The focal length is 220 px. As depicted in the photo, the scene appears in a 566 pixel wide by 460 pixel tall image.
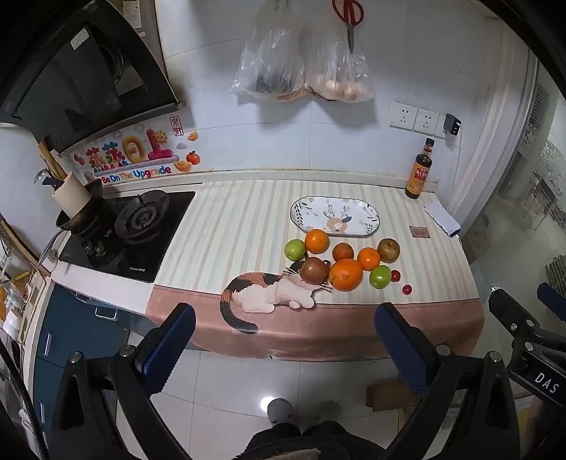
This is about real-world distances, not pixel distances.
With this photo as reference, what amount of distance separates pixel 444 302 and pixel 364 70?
2.110 ft

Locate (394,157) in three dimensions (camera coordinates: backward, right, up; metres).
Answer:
(-0.672, 0.400, 0.299)

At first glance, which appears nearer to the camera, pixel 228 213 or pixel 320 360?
pixel 320 360

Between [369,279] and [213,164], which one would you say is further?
[213,164]

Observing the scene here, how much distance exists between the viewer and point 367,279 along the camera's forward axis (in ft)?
1.737

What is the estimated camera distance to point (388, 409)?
0.770 metres

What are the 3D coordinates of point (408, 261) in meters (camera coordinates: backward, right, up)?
(-0.552, 0.359, -0.061)

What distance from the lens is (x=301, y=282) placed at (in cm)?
53.5

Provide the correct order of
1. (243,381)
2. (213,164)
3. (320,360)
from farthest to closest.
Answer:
(243,381) > (213,164) > (320,360)

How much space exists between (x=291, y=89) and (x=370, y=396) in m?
1.361

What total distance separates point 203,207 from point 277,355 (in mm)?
543

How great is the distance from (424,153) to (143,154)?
108.4cm

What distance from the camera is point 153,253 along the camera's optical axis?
0.602 meters

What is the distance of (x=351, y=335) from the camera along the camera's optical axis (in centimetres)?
44.2

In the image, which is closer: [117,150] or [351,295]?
[351,295]

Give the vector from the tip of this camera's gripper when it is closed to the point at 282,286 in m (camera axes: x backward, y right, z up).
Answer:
(-0.400, -0.004, -0.079)

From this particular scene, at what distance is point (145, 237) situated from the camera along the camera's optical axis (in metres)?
0.636

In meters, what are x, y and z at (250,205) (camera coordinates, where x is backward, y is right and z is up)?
(-0.717, -0.114, 0.115)

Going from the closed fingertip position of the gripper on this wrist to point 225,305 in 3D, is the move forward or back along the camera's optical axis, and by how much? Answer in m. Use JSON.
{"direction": "forward", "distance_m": 0.370}

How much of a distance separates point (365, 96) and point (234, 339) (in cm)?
71.2

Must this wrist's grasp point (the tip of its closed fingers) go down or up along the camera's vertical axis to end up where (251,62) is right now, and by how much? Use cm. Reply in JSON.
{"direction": "up", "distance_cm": 45.0}

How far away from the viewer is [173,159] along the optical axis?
748mm

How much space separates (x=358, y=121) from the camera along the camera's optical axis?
0.591 metres

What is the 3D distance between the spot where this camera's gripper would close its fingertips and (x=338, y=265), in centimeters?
37.7

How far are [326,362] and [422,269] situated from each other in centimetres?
81.0

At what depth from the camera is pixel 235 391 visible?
964 millimetres

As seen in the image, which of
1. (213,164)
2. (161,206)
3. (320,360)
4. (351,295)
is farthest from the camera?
(213,164)
